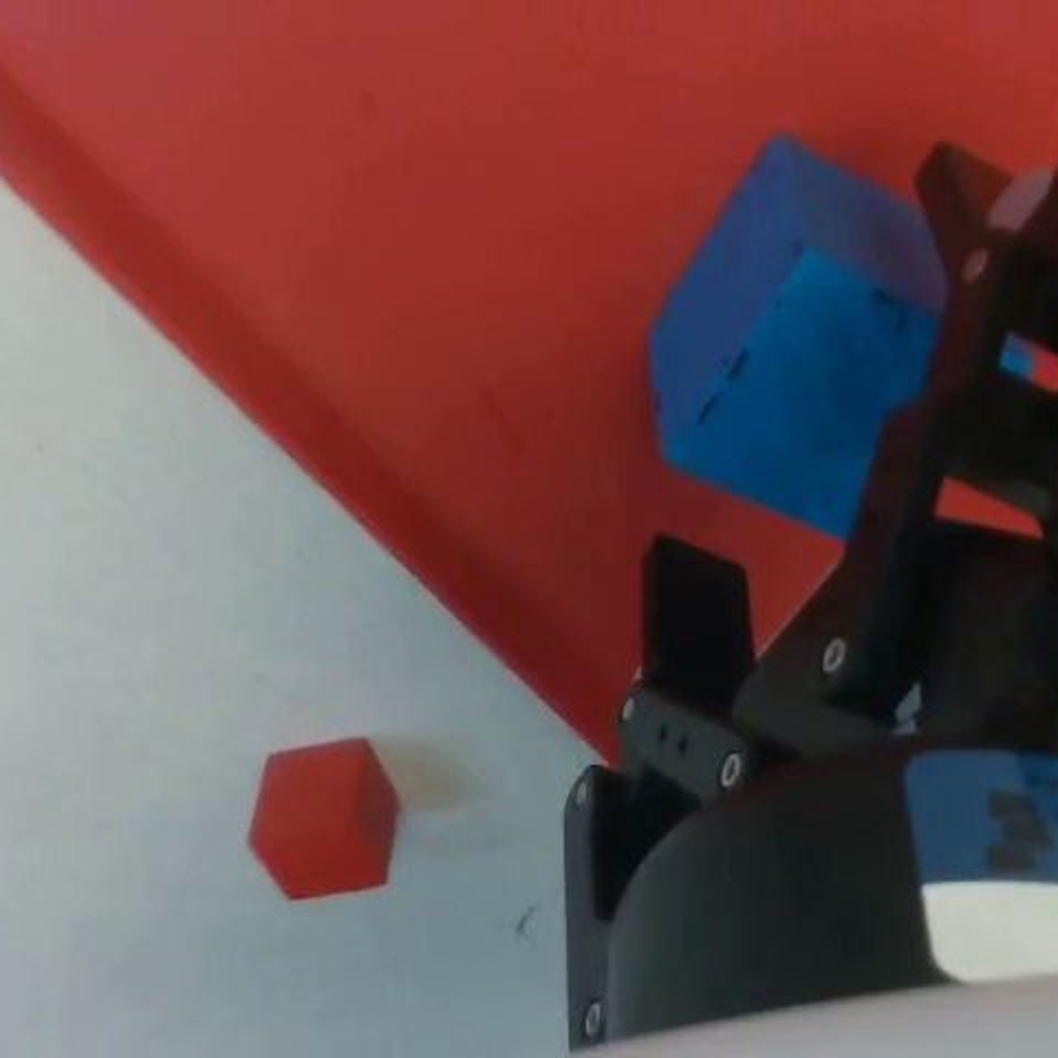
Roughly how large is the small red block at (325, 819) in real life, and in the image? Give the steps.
Physical size ~ 4.1 cm
Endpoints: (250, 833), (398, 807)
Size in pixels = sqrt((398 - 250)**2 + (833 - 807)**2) = 150 px
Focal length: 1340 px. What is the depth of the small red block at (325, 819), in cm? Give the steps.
Distance from the camera = focal length * physical size / size in pixels = 1340 * 4.1 / 150 = 36.6 cm
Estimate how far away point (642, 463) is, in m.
0.305
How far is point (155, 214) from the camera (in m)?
0.263
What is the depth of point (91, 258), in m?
0.255
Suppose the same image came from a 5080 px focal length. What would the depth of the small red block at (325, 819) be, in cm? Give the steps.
Distance from the camera = focal length * physical size / size in pixels = 5080 * 4.1 / 150 = 138.9 cm
